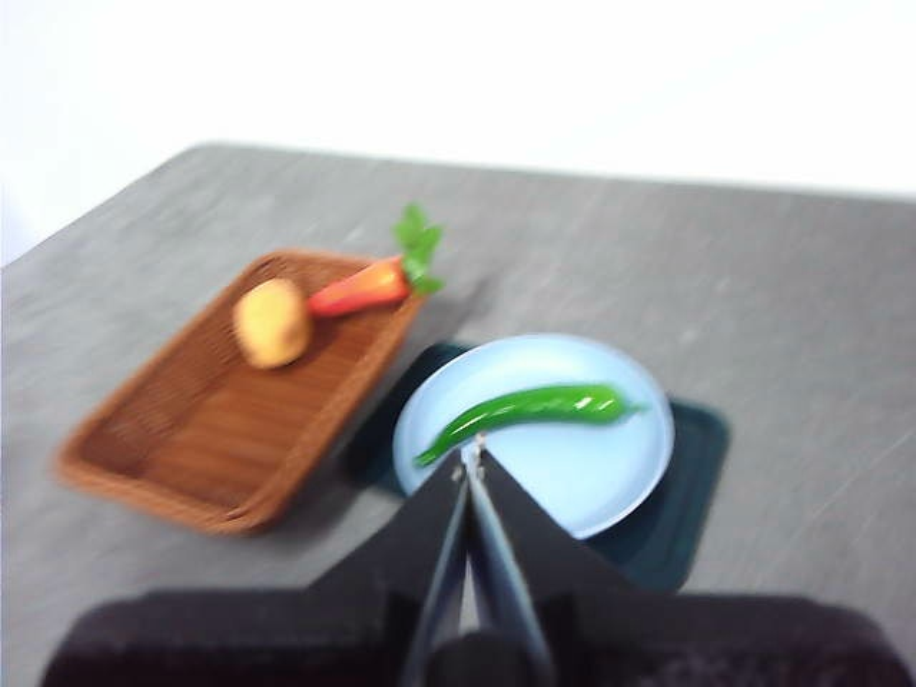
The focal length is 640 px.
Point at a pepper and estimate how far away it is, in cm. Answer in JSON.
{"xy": [528, 412], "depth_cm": 48.9}
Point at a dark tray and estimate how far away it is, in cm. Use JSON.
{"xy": [683, 501], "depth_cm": 44.0}
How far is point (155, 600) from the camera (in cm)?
5.7
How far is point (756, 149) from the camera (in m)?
0.692
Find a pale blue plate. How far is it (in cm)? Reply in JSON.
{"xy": [616, 488], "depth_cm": 44.7}
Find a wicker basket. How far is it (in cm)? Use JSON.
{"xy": [173, 445], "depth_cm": 53.6}
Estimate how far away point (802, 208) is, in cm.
67.3
